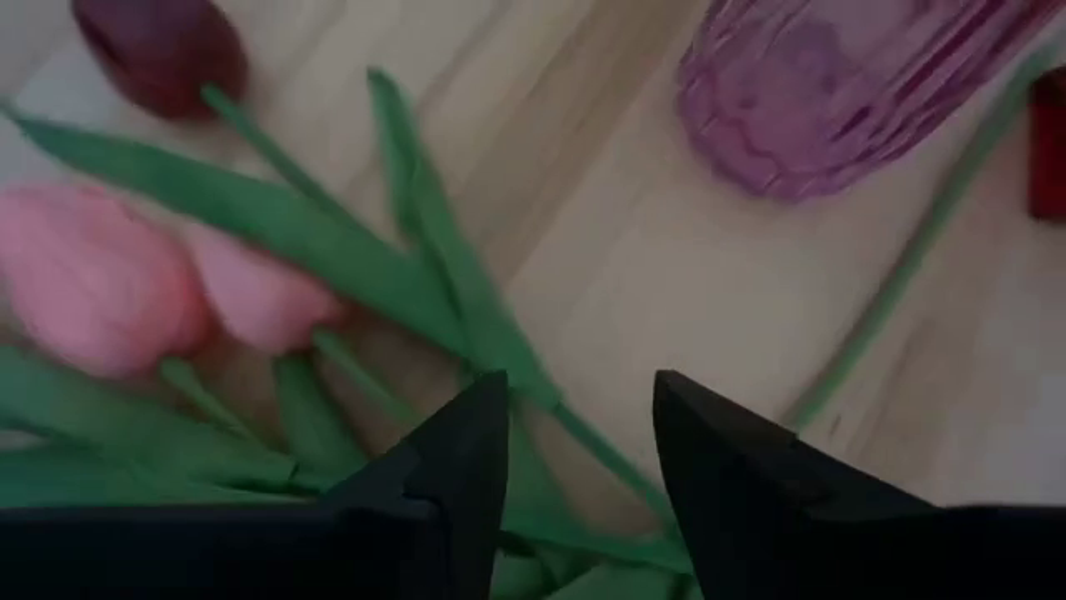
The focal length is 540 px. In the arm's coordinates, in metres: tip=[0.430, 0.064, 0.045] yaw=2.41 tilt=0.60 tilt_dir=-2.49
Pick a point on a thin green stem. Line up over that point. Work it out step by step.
Thin green stem: at (567, 424)
Where the gripper would land: (556, 409)
Offset right in the picture ~ 0.003 m
Offset up in the picture ~ -0.004 m
Picture right, in the arm's axes = (cos(yaw), sin(yaw)) = (cos(2.41), sin(2.41)) = (-0.744, 0.668)
Picture up, in the arm's axes = (-sin(yaw), cos(yaw)) = (-0.668, -0.744)
Move = offset right * picture right + offset up * picture up = 0.003 * (-0.744, 0.668) + (-0.004) * (-0.668, -0.744) = (0.000, 0.005) m
Target = tip + move = (0.430, 0.064) + (0.000, 0.005) = (0.430, 0.069) m
Length of the move = sqrt(0.000**2 + 0.005**2) = 0.005 m
Lined up before moving (within 0.02 m)? 0.005 < 0.02, so yes
